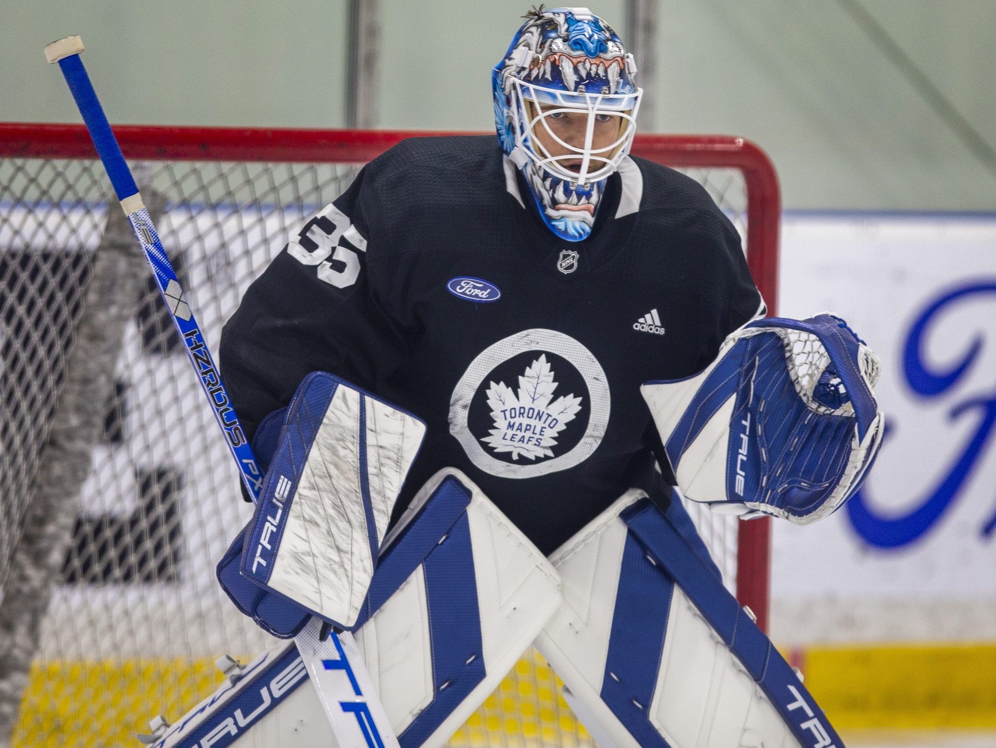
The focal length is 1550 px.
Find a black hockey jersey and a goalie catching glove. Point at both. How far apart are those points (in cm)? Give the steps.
Black hockey jersey: pixel (499, 320), depth ≈ 241.2 cm
Goalie catching glove: pixel (775, 419), depth ≈ 244.1 cm
Difference in the image plane ≈ 46.1 cm
Depth difference = 244.1 - 241.2 = 2.9 cm
Total distance = √(difference in the image plane² + depth difference²) = √(46.1² + 2.9²) = 46.2 cm
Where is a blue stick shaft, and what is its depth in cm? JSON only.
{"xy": [163, 272], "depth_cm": 238.7}
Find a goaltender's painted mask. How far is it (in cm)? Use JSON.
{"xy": [557, 93], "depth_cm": 234.0}
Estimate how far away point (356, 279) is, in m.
2.390
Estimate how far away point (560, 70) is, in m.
2.354
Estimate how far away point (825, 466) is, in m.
2.402
